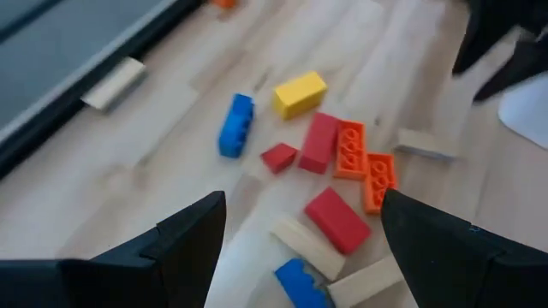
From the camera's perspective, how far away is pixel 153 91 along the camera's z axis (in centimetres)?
33.8

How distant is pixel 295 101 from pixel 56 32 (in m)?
0.33

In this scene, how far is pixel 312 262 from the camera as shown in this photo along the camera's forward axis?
26.3cm

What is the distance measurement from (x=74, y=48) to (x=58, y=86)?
0.229 feet

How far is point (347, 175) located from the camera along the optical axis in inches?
12.14

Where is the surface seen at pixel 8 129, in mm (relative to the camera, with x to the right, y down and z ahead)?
(-277, -28, 284)

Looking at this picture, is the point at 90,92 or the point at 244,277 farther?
the point at 90,92

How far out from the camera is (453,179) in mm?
334

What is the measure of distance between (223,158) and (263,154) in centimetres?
4.6

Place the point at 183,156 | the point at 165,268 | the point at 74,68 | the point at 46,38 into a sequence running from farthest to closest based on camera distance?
the point at 46,38 > the point at 74,68 > the point at 183,156 > the point at 165,268

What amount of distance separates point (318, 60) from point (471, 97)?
0.23 m

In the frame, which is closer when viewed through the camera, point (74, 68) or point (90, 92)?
point (90, 92)

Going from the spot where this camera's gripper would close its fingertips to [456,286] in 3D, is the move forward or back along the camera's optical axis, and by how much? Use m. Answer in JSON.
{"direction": "back", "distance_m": 0.043}

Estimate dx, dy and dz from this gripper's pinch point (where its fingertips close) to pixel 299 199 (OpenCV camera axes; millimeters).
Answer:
(14, 28, 193)

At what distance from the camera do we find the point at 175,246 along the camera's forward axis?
6.6 cm

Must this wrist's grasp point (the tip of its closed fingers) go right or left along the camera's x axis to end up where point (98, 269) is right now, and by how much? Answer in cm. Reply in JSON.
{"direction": "left", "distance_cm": 3.8}

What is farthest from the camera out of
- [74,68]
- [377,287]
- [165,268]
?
[74,68]

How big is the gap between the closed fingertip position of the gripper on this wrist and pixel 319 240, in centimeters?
17.7

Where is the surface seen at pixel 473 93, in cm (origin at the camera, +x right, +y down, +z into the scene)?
(28.4, -9.1, 39.5)

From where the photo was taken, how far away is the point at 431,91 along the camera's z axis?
38.8cm

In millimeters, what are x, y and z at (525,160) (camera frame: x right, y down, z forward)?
(324, 5, 357)

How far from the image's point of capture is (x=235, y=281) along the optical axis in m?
0.26

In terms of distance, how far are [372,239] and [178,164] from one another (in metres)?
0.23

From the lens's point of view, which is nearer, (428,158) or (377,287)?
(377,287)

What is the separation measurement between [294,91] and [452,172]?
0.714 ft

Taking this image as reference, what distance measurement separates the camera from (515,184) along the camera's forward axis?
0.34 metres

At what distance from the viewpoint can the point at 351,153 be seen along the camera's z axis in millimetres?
311
